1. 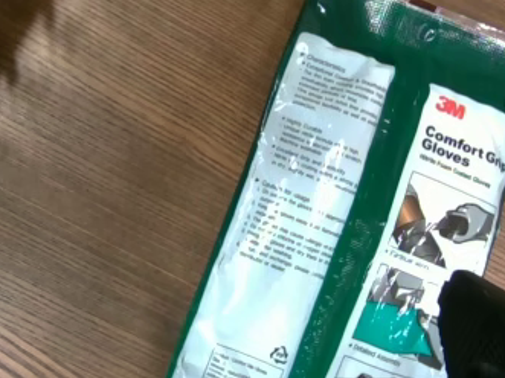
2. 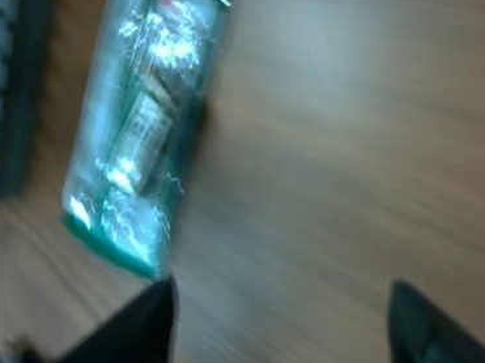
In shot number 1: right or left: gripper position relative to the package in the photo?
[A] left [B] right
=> A
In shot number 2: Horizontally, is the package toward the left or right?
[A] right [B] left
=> B
